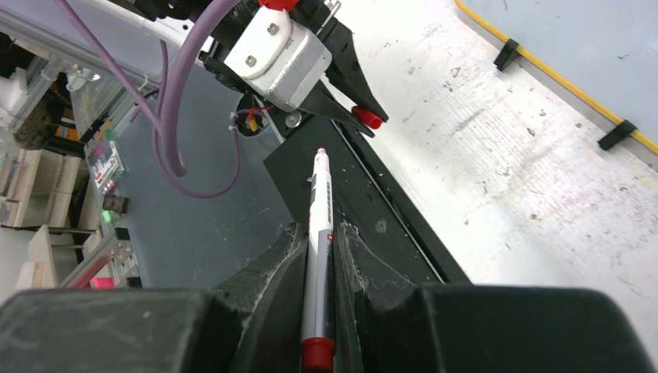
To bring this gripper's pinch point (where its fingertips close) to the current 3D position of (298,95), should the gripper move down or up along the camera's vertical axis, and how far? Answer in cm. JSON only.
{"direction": "up", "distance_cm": 6.8}

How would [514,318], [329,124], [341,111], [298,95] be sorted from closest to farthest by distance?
[514,318] < [298,95] < [341,111] < [329,124]

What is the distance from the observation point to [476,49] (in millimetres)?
427

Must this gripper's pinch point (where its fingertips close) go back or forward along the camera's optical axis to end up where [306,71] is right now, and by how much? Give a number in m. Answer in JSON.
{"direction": "forward", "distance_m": 0.031}

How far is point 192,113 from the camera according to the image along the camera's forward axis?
69.4 centimetres

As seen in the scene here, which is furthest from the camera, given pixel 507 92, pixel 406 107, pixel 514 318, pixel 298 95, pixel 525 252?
pixel 406 107

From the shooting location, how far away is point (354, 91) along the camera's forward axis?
278mm

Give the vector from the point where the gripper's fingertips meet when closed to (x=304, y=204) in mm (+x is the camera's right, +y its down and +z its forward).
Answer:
(-30, 10, 365)

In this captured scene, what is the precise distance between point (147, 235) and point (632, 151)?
784 mm

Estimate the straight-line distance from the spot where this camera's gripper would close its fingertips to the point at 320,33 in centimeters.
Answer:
14.0

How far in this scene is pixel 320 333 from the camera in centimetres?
9.3

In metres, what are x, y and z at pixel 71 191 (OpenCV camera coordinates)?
(-1.765, 0.039, 2.305)

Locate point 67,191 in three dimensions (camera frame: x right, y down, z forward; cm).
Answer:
(-178.8, 3.9, 229.4)

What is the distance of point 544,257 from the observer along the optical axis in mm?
353

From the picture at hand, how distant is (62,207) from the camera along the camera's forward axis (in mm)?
2267

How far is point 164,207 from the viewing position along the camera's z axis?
68.6 centimetres

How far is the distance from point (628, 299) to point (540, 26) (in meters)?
0.283

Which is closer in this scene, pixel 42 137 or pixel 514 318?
pixel 514 318

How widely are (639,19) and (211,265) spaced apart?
626 millimetres

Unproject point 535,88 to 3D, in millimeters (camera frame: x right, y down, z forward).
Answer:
(241, -113, 386)

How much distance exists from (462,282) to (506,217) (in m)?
0.089

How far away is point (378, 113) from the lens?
1.006 feet

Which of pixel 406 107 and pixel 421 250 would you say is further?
pixel 406 107

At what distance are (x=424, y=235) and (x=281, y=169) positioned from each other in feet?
0.820

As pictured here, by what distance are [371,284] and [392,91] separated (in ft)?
1.433

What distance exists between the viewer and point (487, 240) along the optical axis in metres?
0.383
